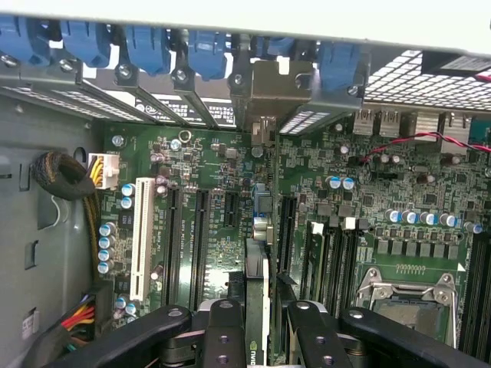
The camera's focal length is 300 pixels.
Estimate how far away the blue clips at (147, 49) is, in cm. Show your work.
Physical size ~ 1.2 cm
Edges: (128, 52), (168, 46)
Size in the image = sqrt((168 - 128)**2 + (52 - 46)**2) = 40 px
Depth = focal length * physical size / size in the image = 300 * 1.2 / 40 = 9.0 cm
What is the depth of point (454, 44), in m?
0.067
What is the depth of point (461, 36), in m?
0.066
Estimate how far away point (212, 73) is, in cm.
10.0
